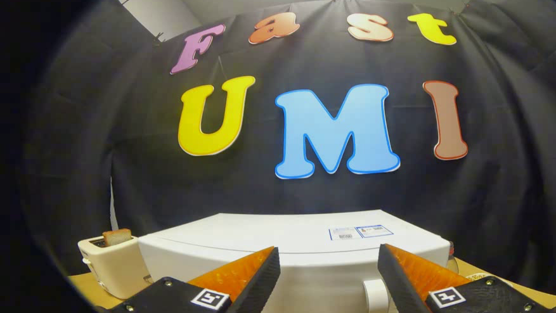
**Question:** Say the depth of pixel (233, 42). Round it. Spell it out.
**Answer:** Seventy-five centimetres.

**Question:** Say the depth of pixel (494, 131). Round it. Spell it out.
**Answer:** Forty-one centimetres.

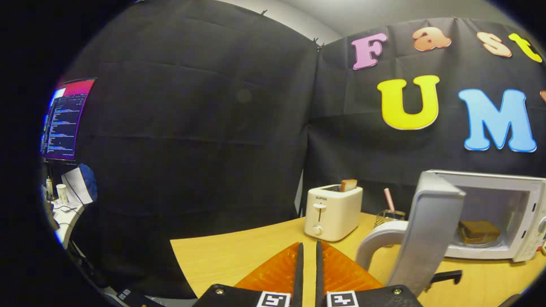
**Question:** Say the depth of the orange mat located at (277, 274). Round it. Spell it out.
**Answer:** Nine centimetres.

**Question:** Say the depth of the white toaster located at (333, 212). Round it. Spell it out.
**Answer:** Forty-four centimetres.

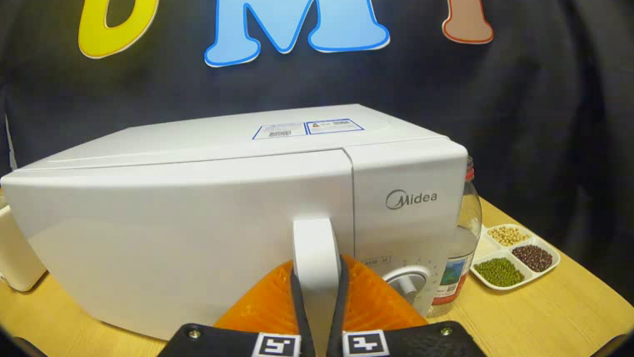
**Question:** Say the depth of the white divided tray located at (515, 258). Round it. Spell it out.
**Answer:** Thirty-one centimetres.

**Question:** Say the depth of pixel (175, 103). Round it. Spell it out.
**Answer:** Forty-seven centimetres.

